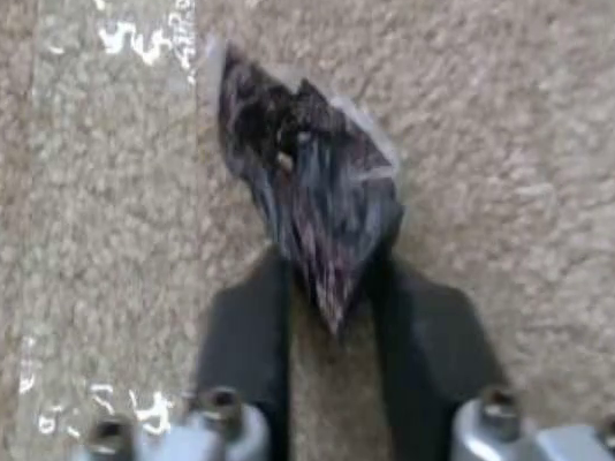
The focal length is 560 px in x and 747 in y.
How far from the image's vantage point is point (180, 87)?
5.60 inches

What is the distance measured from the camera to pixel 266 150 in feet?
0.393

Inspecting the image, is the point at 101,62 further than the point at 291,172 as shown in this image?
Yes

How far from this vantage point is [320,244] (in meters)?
0.113

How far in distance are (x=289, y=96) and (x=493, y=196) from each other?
53 mm

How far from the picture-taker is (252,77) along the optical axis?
0.126 meters

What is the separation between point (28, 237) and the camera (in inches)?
5.15

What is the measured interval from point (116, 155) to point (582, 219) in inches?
4.42

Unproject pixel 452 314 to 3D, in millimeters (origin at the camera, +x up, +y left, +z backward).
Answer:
(-11, -25, -98)

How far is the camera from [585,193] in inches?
5.46

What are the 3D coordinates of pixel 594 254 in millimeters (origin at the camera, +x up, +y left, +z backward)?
(-4, -67, -135)

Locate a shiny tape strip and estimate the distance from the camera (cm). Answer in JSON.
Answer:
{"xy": [113, 45], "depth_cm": 14.5}

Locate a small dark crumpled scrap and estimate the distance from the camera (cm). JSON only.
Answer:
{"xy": [310, 180], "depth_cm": 11.6}

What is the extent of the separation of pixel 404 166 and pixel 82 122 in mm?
80

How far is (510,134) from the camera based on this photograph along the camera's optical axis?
142mm

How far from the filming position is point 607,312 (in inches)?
5.15

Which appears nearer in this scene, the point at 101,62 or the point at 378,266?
the point at 378,266

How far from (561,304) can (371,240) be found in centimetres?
5.1
